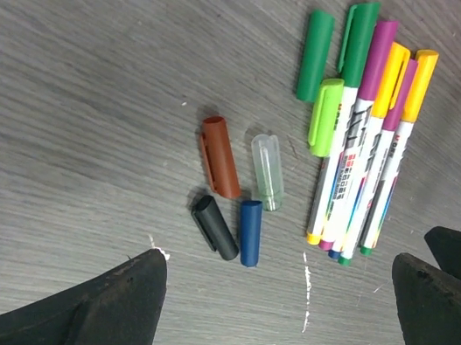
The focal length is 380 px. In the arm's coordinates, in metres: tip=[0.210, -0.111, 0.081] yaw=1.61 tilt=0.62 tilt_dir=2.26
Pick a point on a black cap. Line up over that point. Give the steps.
Black cap: pixel (206, 211)
Going straight down, the gripper lands at: (222, 197)
Offset right in the image ≈ -0.010 m
Offset up in the image ≈ -0.007 m
Image right, in the arm's axes = (cos(yaw), sin(yaw)) = (cos(1.61), sin(1.61)) = (-0.039, 0.999)
Image up, in the arm's axes = (-sin(yaw), cos(yaw)) = (-0.999, -0.039)
Move = offset right × image right + offset up × image up = -0.010 × (-0.039, 0.999) + (-0.007) × (-0.999, -0.039) = (0.007, -0.010) m
New position = tip + move = (0.210, -0.111) + (0.007, -0.010) = (0.217, -0.121) m
Distance to move = √(0.007² + (-0.010)²) = 0.012 m
Lined up before moving (within 0.02 m)? 0.012 < 0.02, so yes
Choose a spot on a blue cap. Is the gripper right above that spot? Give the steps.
Blue cap: pixel (252, 207)
Going straight down, the gripper lands at: (222, 197)
Offset right in the image ≈ 0.015 m
Offset up in the image ≈ -0.010 m
Image right, in the arm's axes = (cos(yaw), sin(yaw)) = (cos(1.61), sin(1.61)) = (-0.039, 0.999)
Image up, in the arm's axes = (-sin(yaw), cos(yaw)) = (-0.999, -0.039)
Move = offset right × image right + offset up × image up = 0.015 × (-0.039, 0.999) + (-0.010) × (-0.999, -0.039) = (0.009, 0.015) m
New position = tip + move = (0.210, -0.111) + (0.009, 0.015) = (0.219, -0.096) m
Distance to move = √(0.009² + 0.015²) = 0.017 m
Lined up (within 0.02 m)? 0.017 < 0.02, so yes
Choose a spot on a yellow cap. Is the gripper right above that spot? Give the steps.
Yellow cap: pixel (427, 56)
Going straight down, the gripper lands at: (222, 197)
Offset right in the image ≈ 0.125 m
Offset up in the image ≈ 0.061 m
Image right, in the arm's axes = (cos(yaw), sin(yaw)) = (cos(1.61), sin(1.61)) = (-0.039, 0.999)
Image up, in the arm's axes = (-sin(yaw), cos(yaw)) = (-0.999, -0.039)
Move = offset right × image right + offset up × image up = 0.125 × (-0.039, 0.999) + 0.061 × (-0.999, -0.039) = (-0.066, 0.122) m
New position = tip + move = (0.210, -0.111) + (-0.066, 0.122) = (0.144, 0.011) m
Distance to move = √((-0.066)² + 0.122²) = 0.139 m
Lined up (within 0.02 m)? 0.139 ≥ 0.02, so no
